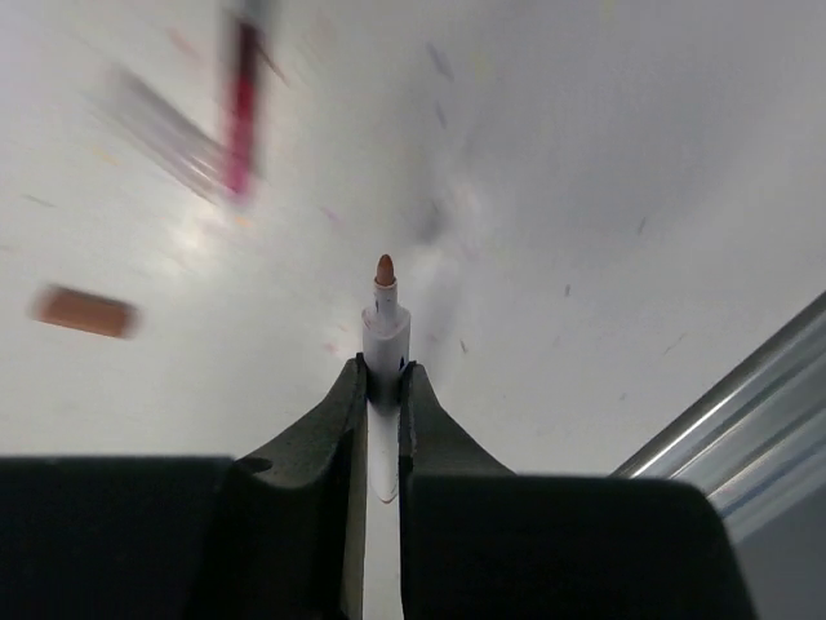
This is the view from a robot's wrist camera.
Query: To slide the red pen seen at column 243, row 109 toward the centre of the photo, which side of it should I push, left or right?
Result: left
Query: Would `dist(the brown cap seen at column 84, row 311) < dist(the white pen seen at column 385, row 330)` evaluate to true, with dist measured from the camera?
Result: no
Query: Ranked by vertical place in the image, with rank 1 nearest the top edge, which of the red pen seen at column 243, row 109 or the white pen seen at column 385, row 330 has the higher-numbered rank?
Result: the white pen
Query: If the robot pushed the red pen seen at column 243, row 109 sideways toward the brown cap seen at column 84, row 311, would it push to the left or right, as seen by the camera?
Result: left
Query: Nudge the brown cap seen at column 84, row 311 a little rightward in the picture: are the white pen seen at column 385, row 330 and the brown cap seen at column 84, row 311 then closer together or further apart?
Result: closer together
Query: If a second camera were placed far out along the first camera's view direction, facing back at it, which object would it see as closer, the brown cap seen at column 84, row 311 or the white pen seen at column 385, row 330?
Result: the brown cap
